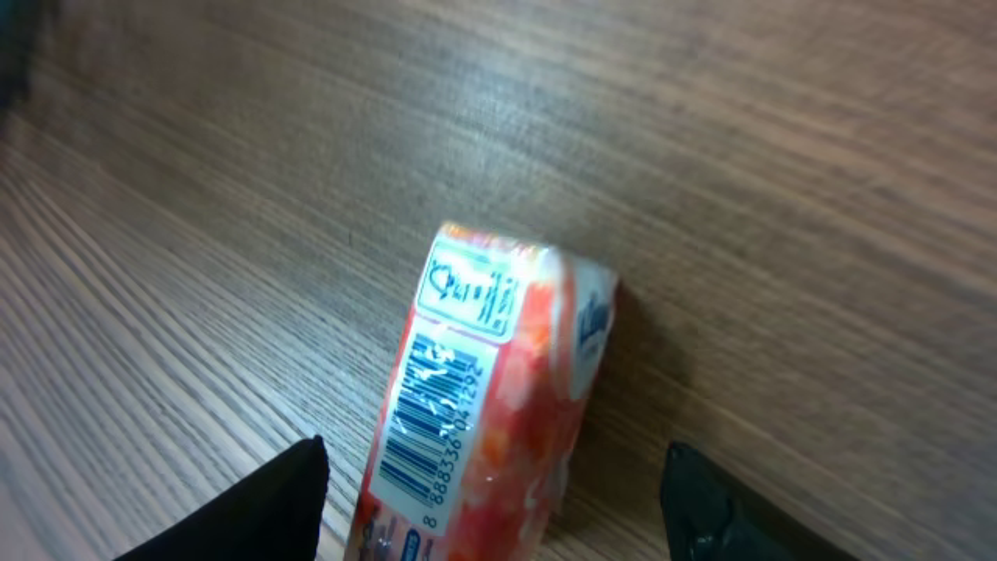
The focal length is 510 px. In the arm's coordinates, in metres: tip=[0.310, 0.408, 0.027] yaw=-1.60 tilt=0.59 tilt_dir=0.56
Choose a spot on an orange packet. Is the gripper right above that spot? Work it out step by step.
Orange packet: pixel (486, 366)
Going straight down, the gripper lands at: (492, 464)
Offset right in the picture ≈ 0.005 m
Offset up in the picture ≈ 0.021 m
Picture right, in the arm's axes = (cos(yaw), sin(yaw)) = (cos(-1.60), sin(-1.60)) = (-0.029, -1.000)
Picture up, in the arm's axes = (-sin(yaw), cos(yaw)) = (1.000, -0.029)
Move = offset right · picture right + offset up · picture up = 0.005 · (-0.029, -1.000) + 0.021 · (1.000, -0.029) = (0.021, -0.006) m
New position = tip + move = (0.310, 0.408) + (0.021, -0.006) = (0.331, 0.402) m
Length of the move = √(0.021² + (-0.006)²) = 0.022 m
Lined up (within 0.02 m)? 0.022 ≥ 0.02, so no
